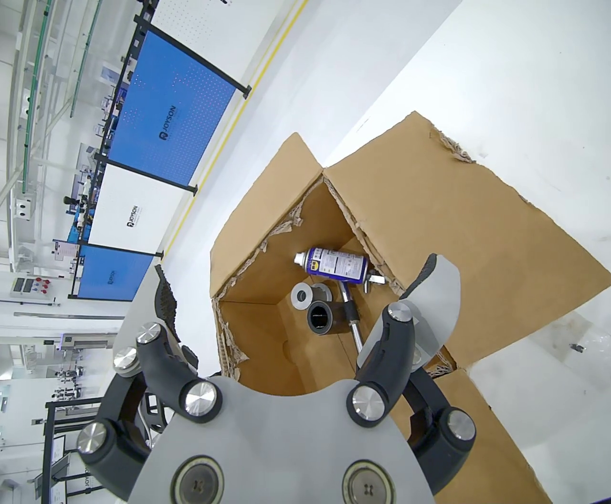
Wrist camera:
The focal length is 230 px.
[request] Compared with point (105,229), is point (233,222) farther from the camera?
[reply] No.
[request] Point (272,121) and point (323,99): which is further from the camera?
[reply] Point (272,121).
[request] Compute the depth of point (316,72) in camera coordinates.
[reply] 1.75 m.
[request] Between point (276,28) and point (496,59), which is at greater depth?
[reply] Point (276,28).
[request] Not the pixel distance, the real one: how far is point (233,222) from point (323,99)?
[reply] 1.61 m.
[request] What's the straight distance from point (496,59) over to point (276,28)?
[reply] 2.76 m.
